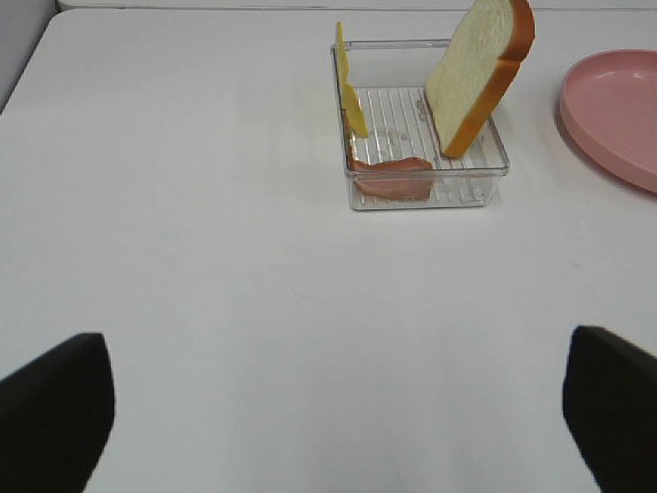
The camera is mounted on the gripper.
the upright bread slice @ (478, 70) depth estimate:
47.1 cm
lens-to-yellow cheese slice @ (350, 93) distance:
51.8 cm
viewer distance to the bacon strip @ (393, 183):
46.3 cm
depth gap the round pink plate @ (649, 120) vs pixel (13, 447):
46.8 cm
viewer distance to pixel (235, 86):
58.0 cm
measured depth of pixel (501, 367):
39.0 cm
spatial distance pixel (501, 367) to the upright bread slice @ (478, 70):
24.6 cm
distant one of pixel (424, 273), pixel (306, 100):
pixel (306, 100)
